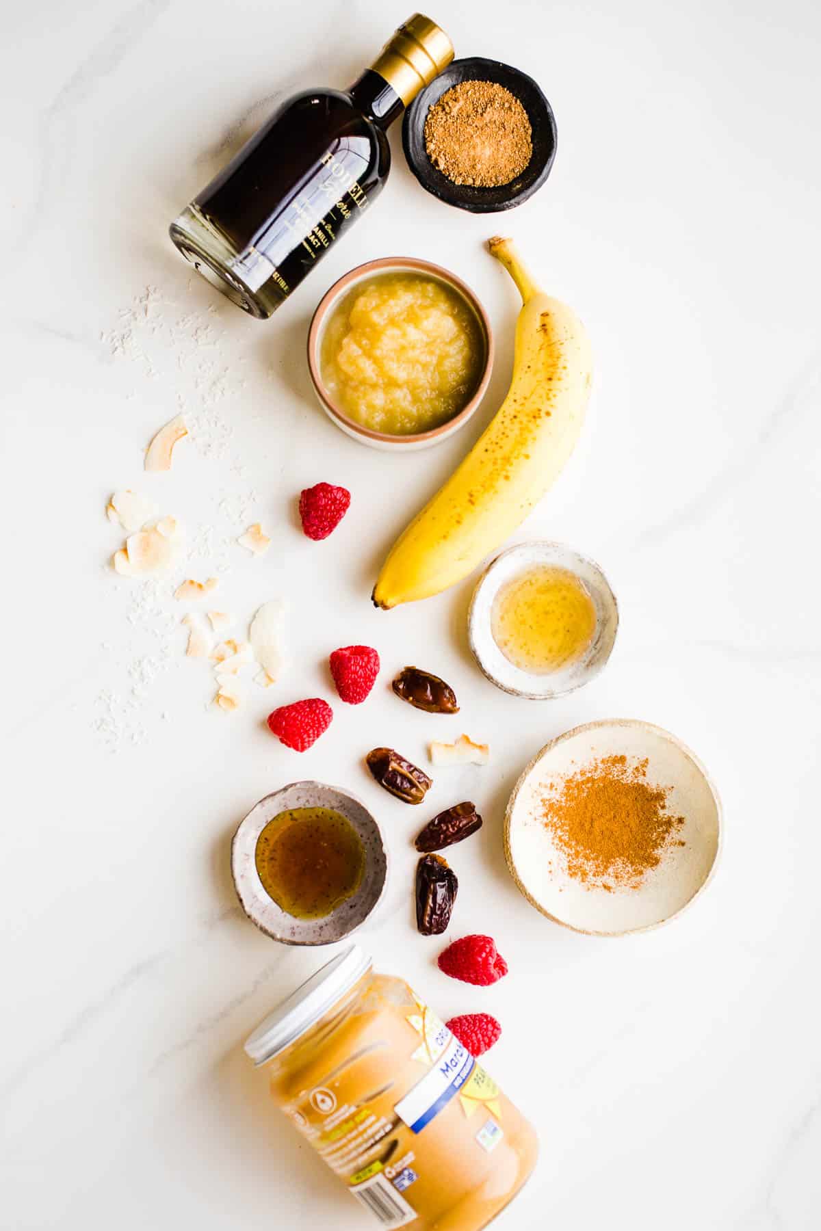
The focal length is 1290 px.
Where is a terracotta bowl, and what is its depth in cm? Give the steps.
Position in the image: (318, 345)
Edges: (394, 448), (397, 256)
Apparent span = √((397 - 394)² + (448 - 256)²) = 192 px
True span ≈ 8.7 cm
Distance = focal length · true span / apparent span = 1290 · 8.7 / 192 = 58.5 cm
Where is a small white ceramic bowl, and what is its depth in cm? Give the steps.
Position in the image: (660, 879)
Edges: (527, 898), (702, 766)
Apparent span = √((702 - 527)² + (898 - 766)²) = 219 px
True span ≈ 10.3 cm
Distance = focal length · true span / apparent span = 1290 · 10.3 / 219 = 60.7 cm
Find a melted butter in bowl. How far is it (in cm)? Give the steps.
Position in the image: (542, 621)
Edges: (527, 695), (557, 543)
Apparent span = √((557 - 527)² + (695 - 543)²) = 155 px
True span ≈ 7.3 cm
Distance = focal length · true span / apparent span = 1290 · 7.3 / 155 = 60.8 cm
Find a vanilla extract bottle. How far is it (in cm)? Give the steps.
Position in the image: (306, 176)
Edges: (212, 282), (438, 29)
Apparent span = √((438 - 212)² + (282 - 29)²) = 339 px
True span ≈ 14.7 cm
Distance = focal length · true span / apparent span = 1290 · 14.7 / 339 = 55.9 cm
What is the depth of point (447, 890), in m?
0.609
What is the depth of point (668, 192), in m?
0.626
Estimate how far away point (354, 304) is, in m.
0.590
